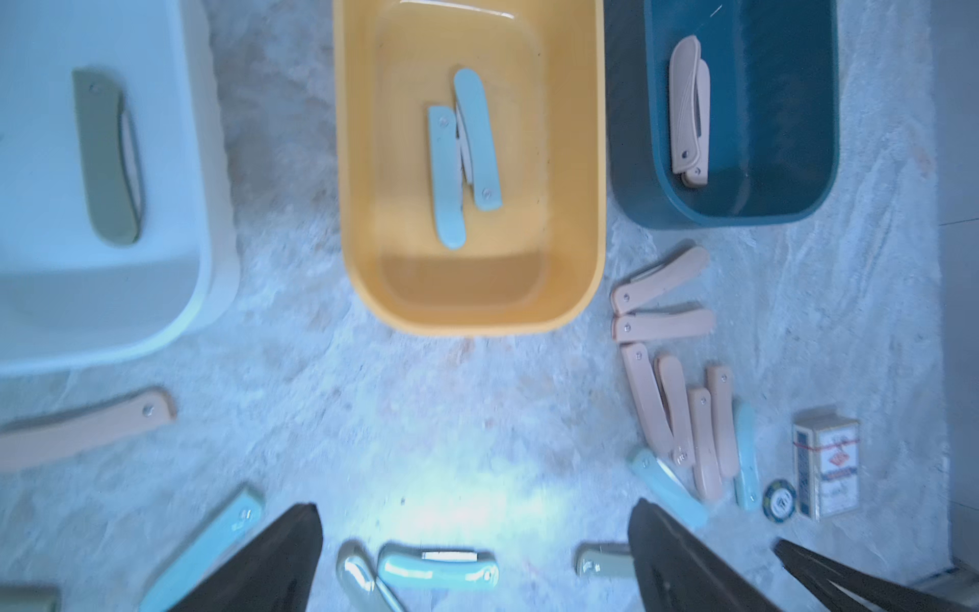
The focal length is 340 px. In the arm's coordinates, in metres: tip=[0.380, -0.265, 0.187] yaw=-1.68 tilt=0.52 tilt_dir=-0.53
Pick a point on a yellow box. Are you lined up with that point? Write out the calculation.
Yellow box: pixel (596, 158)
Where the gripper would land: (426, 391)
Gap right in the picture ≈ 0.103 m
Gap up in the picture ≈ 0.147 m
Picture right, in the arm's axes = (cos(yaw), sin(yaw)) = (cos(-1.68), sin(-1.68)) = (-0.109, -0.994)
Picture up, in the arm's axes = (-sin(yaw), cos(yaw)) = (0.994, -0.109)
Move = gap right × picture right + gap up × picture up = 0.103 × (-0.109, -0.994) + 0.147 × (0.994, -0.109) = (0.135, -0.118) m
Goal = tip + move = (0.380, -0.265) + (0.135, -0.118) = (0.515, -0.383) m
Length of the move = √(0.135² + (-0.118)²) = 0.179 m
Lined up (within 0.02 m)? 0.179 ≥ 0.02, so no
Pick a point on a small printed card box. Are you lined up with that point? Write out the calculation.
Small printed card box: pixel (826, 461)
Where the gripper would land: (426, 391)
Gap right in the picture ≈ 0.374 m
Gap up in the picture ≈ -0.076 m
Picture right, in the arm's axes = (cos(yaw), sin(yaw)) = (cos(-1.68), sin(-1.68)) = (-0.109, -0.994)
Picture up, in the arm's axes = (-sin(yaw), cos(yaw)) = (0.994, -0.109)
Move = gap right × picture right + gap up × picture up = 0.374 × (-0.109, -0.994) + (-0.076) × (0.994, -0.109) = (-0.116, -0.363) m
Goal = tip + move = (0.380, -0.265) + (-0.116, -0.363) = (0.264, -0.628) m
Length of the move = √((-0.116)² + (-0.363)²) = 0.381 m
Lined up (within 0.02 m)? 0.381 ≥ 0.02, so no
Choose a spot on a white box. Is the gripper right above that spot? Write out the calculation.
White box: pixel (201, 223)
Where the gripper would land: (426, 391)
Gap right in the picture ≈ -0.116 m
Gap up in the picture ≈ 0.095 m
Picture right, in the arm's axes = (cos(yaw), sin(yaw)) = (cos(-1.68), sin(-1.68)) = (-0.109, -0.994)
Picture up, in the arm's axes = (-sin(yaw), cos(yaw)) = (0.994, -0.109)
Move = gap right × picture right + gap up × picture up = -0.116 × (-0.109, -0.994) + 0.095 × (0.994, -0.109) = (0.107, 0.105) m
Goal = tip + move = (0.380, -0.265) + (0.107, 0.105) = (0.487, -0.160) m
Length of the move = √(0.107² + 0.105²) = 0.150 m
Lined up (within 0.02 m)? 0.150 ≥ 0.02, so no
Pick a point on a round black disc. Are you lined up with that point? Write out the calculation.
Round black disc: pixel (779, 501)
Where the gripper would land: (426, 391)
Gap right in the picture ≈ 0.337 m
Gap up in the picture ≈ -0.114 m
Picture right, in the arm's axes = (cos(yaw), sin(yaw)) = (cos(-1.68), sin(-1.68)) = (-0.109, -0.994)
Picture up, in the arm's axes = (-sin(yaw), cos(yaw)) = (0.994, -0.109)
Move = gap right × picture right + gap up × picture up = 0.337 × (-0.109, -0.994) + (-0.114) × (0.994, -0.109) = (-0.150, -0.323) m
Goal = tip + move = (0.380, -0.265) + (-0.150, -0.323) = (0.230, -0.588) m
Length of the move = √((-0.150)² + (-0.323)²) = 0.356 m
Lined up (within 0.02 m)? 0.356 ≥ 0.02, so no
